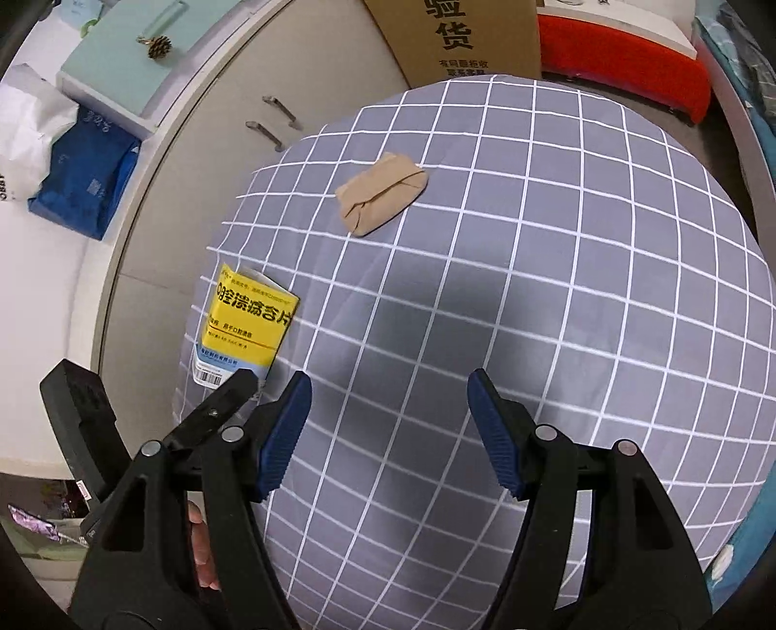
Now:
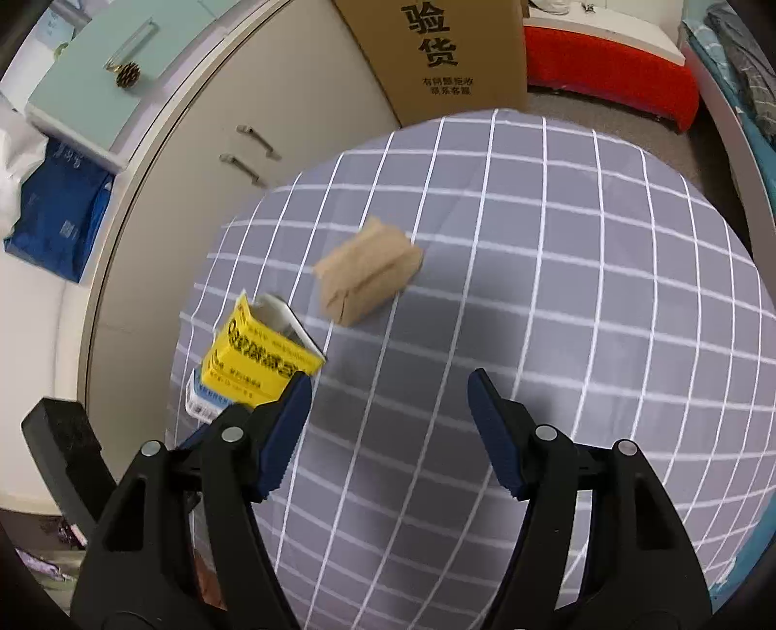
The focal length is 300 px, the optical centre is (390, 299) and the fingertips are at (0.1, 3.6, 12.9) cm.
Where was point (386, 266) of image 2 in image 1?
[397, 182]
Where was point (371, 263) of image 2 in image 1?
[384, 182]
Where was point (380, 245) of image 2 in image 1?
[393, 168]
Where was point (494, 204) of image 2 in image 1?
[489, 141]
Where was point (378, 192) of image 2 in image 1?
[392, 135]
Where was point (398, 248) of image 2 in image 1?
[409, 171]
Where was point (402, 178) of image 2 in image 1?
[413, 126]
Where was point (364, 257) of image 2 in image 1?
[379, 177]
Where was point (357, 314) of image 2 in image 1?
[371, 222]
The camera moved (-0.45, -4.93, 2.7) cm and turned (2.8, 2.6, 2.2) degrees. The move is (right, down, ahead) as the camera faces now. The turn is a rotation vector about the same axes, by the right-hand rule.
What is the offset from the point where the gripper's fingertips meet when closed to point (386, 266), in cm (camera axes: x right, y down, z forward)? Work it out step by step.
Same point in image 1: (397, 182)
Lens distortion: too large to triangulate
Estimated depth ≈ 16.4 cm
Right of the camera = (x − centre x) × depth ÷ focal length = (386 − 390) × 16.4 ÷ 300 = -0.2 cm
Down from the camera = (y − centre y) × depth ÷ focal length = (266 − 299) × 16.4 ÷ 300 = -1.8 cm
Offset = (right, down, depth) − fingertips = (-0.2, -1.8, 16.4) − (0.1, 3.6, 12.9) = (-0.3, -5.4, 3.5) cm
Would the fingertips close on that exact spot? no
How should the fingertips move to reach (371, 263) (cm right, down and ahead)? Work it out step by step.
Same point in image 1: (384, 182)
Lens distortion: too large to triangulate
Estimated depth ≈ 16.6 cm
Right of the camera = (x − centre x) × depth ÷ focal length = (371 − 390) × 16.6 ÷ 300 = -1.1 cm
Down from the camera = (y − centre y) × depth ÷ focal length = (263 − 299) × 16.6 ÷ 300 = -2.0 cm
Offset = (right, down, depth) − fingertips = (-1.1, -2.0, 16.6) − (0.1, 3.6, 12.9) = (-1.2, -5.6, 3.7) cm
Would the fingertips close on that exact spot? no
